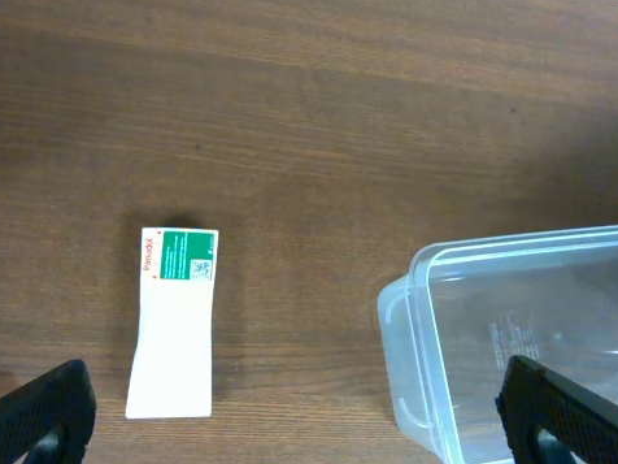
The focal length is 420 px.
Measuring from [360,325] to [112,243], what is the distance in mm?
194

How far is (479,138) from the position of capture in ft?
1.283

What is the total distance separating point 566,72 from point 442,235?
24.2cm

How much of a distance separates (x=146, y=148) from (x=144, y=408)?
191mm

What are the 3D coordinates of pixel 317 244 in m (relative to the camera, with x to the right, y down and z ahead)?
(0.006, 0.010, 0.333)

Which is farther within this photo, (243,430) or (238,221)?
(238,221)

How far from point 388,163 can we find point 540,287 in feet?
0.542

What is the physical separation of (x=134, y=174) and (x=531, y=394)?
307mm

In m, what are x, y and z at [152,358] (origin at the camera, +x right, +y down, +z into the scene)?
(-0.099, 0.079, 0.263)

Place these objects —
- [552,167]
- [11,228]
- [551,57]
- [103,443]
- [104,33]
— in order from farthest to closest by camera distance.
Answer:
[551,57] → [552,167] → [104,33] → [11,228] → [103,443]

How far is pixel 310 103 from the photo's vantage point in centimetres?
36.9

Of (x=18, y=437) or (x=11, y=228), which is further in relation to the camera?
(x=11, y=228)

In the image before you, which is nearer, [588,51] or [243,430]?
[243,430]

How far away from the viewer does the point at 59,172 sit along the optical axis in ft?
1.024

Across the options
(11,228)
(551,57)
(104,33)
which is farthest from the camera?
(551,57)

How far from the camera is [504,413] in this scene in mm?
96

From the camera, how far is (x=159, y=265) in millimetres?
276

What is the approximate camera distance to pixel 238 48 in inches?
14.63

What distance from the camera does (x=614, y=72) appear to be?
0.448m

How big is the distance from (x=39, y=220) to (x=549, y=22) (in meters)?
0.524

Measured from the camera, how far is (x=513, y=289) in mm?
352

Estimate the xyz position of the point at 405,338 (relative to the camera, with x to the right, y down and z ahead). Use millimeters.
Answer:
(69, 76, 303)

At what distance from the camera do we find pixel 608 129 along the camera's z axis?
16.68 inches
